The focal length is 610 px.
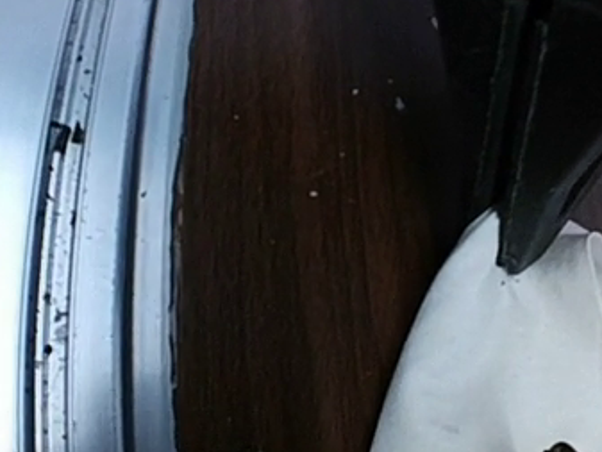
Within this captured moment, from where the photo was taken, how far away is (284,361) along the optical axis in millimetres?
127

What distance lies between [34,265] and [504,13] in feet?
0.318

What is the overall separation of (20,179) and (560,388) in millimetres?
130

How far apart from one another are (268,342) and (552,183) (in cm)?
6.6

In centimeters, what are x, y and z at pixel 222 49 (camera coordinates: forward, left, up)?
(14.4, 2.0, 4.3)

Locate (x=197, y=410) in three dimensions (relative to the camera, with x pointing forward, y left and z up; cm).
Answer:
(11.7, 2.1, -3.7)

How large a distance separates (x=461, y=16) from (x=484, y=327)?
2.83 inches

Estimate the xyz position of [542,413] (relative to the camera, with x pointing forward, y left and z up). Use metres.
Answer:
(0.132, -0.055, -0.046)

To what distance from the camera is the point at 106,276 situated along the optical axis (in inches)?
4.60

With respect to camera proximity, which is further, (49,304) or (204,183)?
(204,183)

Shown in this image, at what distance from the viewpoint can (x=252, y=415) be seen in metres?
0.121

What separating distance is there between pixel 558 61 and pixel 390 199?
71mm

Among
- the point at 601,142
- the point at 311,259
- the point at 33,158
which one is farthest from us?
the point at 311,259

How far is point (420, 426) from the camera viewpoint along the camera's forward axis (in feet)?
0.419

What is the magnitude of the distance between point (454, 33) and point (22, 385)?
102 mm

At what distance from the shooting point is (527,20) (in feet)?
0.289

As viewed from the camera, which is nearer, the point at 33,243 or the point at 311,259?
the point at 33,243

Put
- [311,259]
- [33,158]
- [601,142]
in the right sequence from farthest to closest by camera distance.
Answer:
1. [311,259]
2. [33,158]
3. [601,142]

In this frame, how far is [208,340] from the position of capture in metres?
0.122

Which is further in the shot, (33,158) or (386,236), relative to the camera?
(386,236)

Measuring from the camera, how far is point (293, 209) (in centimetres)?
13.9

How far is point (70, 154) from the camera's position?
0.399ft

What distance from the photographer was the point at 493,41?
9.4 cm
